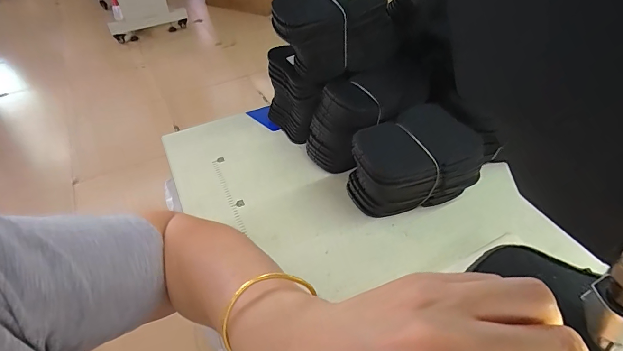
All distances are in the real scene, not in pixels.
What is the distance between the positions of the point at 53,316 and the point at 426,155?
0.361 meters

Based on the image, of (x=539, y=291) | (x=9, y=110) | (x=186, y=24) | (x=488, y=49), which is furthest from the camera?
(x=186, y=24)

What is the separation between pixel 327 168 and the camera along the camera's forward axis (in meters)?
0.524

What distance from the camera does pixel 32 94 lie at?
87.79 inches

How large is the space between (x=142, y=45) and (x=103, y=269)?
98.90 inches

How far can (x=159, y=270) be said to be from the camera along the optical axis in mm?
280

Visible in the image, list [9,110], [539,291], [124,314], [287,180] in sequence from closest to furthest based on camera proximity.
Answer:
[539,291] → [124,314] → [287,180] → [9,110]

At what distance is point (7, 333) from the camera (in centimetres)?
18.5

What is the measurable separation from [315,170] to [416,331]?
40.2cm

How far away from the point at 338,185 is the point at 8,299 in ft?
1.250

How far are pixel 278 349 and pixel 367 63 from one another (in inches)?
16.95

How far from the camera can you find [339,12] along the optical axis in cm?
44.8

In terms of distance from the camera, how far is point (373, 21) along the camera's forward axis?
0.472 m

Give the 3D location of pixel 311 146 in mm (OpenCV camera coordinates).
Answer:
(0, -43, 534)

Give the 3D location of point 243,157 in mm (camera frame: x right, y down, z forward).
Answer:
(-107, -29, 565)

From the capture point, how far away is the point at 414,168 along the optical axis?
0.402 metres

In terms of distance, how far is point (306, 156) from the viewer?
1.806 feet

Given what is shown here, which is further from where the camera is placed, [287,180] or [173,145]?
[173,145]

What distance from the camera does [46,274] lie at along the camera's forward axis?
0.696 ft

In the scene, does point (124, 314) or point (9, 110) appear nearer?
point (124, 314)

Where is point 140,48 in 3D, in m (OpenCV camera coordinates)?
(-1.132, -0.838, 2.384)

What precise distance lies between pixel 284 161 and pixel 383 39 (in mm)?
223
